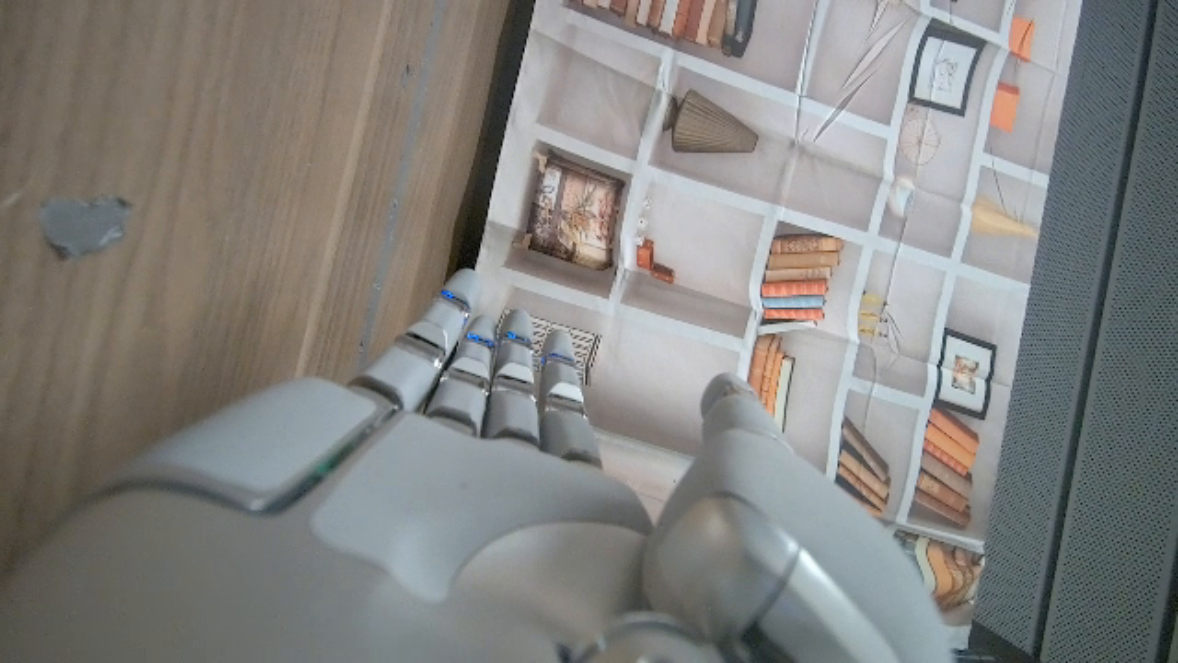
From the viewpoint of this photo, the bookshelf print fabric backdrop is 61 cm away.
